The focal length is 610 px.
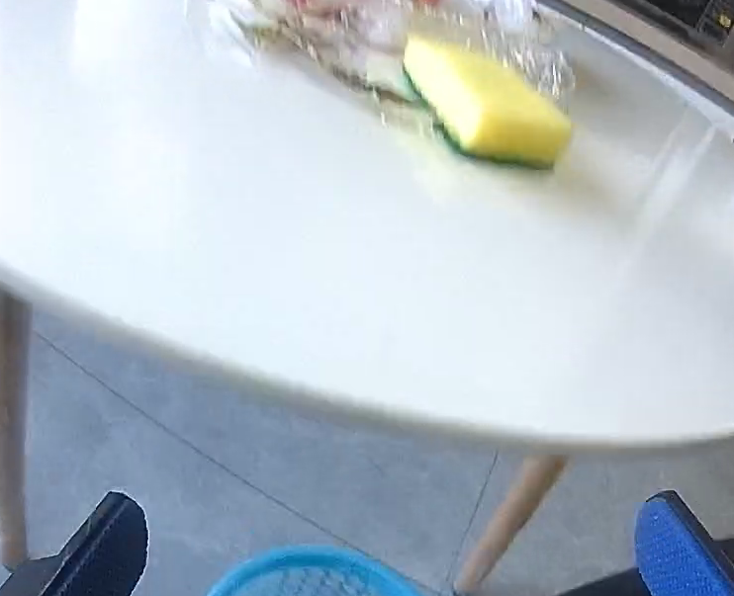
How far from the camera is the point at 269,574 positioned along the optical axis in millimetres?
581

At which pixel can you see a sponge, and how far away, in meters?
[486, 106], 0.241 meters

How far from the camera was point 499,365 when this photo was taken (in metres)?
0.159

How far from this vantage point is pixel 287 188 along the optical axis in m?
0.192

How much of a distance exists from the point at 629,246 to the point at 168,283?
19.1 centimetres

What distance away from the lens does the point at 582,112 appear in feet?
1.235

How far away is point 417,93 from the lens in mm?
274

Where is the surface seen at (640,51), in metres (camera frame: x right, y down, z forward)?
(0.540, -0.502, 1.059)

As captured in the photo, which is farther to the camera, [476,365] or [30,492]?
[30,492]

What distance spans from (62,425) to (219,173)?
0.837 metres

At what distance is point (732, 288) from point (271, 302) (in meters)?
0.226

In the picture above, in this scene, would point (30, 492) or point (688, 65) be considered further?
point (688, 65)

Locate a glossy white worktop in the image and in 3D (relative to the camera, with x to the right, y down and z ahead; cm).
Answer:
[283,234], at (-2.4, -1.8, 17.3)

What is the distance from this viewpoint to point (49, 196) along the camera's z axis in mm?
154

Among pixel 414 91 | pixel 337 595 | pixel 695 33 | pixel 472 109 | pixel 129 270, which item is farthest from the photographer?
pixel 695 33

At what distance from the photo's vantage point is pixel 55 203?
152mm

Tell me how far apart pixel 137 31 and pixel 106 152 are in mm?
120

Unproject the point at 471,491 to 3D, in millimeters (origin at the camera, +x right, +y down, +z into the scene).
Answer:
(181, 337, 1011)

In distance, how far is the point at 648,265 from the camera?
23.6 centimetres
